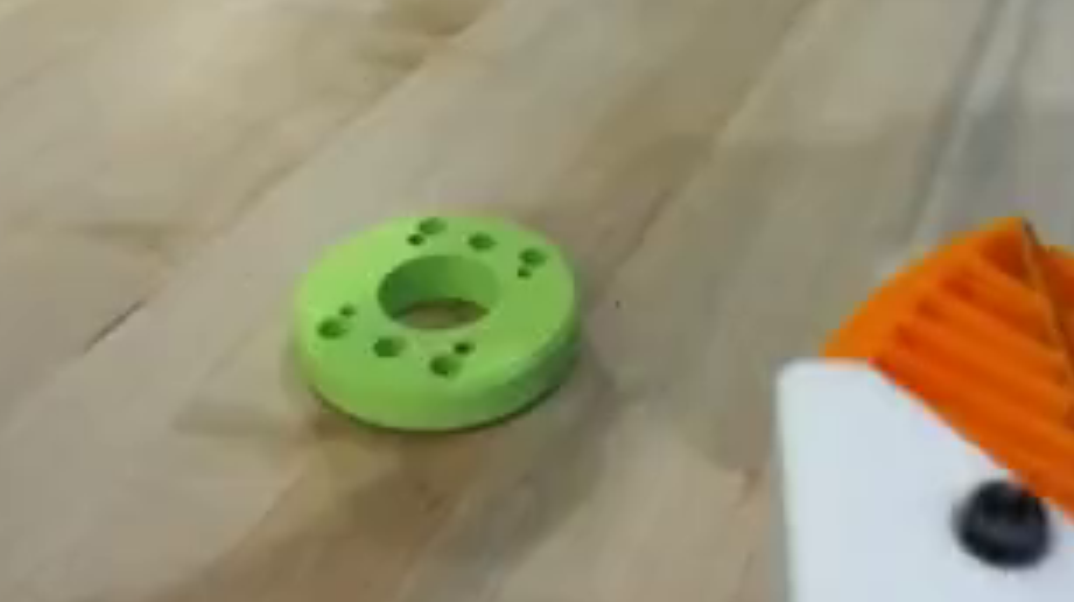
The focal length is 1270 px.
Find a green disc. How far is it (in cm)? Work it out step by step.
Location: (435, 313)
Opposite edges: (295, 323), (575, 323)
Size in the image = 575 − 295 = 280 px
True size ≈ 8.4 cm
Distance from the camera = focal length × true size ÷ size in the image = 1270 × 8.4 ÷ 280 = 38.1 cm
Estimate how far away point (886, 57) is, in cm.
59.0
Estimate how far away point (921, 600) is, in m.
0.106
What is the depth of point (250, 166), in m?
0.487
